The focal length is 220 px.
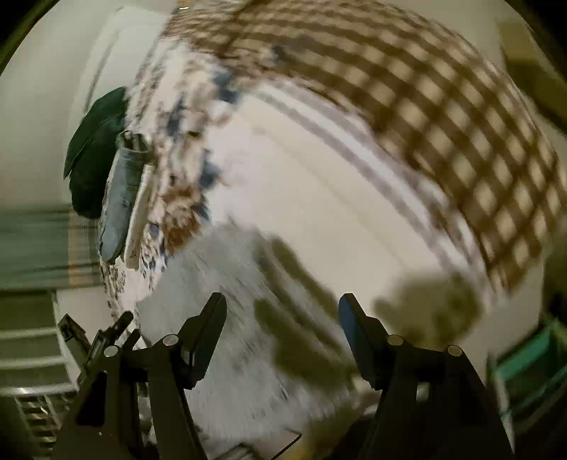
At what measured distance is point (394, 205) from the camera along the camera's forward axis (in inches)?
5.16

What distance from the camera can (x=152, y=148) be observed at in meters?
0.338

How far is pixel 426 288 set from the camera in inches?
4.79

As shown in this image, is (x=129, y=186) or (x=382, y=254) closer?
(x=382, y=254)

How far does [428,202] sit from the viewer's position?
11.8 cm

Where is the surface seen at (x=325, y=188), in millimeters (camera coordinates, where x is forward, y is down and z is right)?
(154, -38, 31)

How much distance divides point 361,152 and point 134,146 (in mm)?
410

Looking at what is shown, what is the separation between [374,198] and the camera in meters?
0.137

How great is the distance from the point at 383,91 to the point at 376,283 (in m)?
0.144

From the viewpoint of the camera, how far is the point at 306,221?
16.4 cm

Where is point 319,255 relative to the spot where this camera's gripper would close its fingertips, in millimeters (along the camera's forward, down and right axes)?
(32, -26, 26)

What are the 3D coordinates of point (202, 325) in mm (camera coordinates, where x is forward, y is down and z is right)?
(86, 37, -36)

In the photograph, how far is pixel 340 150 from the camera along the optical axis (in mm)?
145

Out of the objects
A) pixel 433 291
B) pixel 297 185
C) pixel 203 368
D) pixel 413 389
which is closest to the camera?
pixel 413 389

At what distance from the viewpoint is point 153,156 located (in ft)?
1.087

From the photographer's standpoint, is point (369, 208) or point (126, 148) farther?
point (126, 148)

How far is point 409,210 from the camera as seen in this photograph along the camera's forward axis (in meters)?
0.126

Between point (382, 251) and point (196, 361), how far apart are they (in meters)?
0.129

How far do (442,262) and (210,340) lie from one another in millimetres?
145

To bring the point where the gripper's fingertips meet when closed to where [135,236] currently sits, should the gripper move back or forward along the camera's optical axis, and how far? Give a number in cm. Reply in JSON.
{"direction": "forward", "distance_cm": 22.4}

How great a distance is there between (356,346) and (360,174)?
111 mm

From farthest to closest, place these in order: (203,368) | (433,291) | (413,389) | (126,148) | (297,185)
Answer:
(126,148), (297,185), (433,291), (203,368), (413,389)

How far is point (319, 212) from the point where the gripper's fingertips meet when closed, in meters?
0.069

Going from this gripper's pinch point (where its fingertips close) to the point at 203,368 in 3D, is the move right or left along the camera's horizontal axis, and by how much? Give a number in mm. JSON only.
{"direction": "left", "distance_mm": 35}

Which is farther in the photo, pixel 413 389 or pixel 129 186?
pixel 129 186

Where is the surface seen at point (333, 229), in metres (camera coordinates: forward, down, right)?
(0.154, -0.009, 0.036)

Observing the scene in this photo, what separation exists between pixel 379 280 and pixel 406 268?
0.072 ft
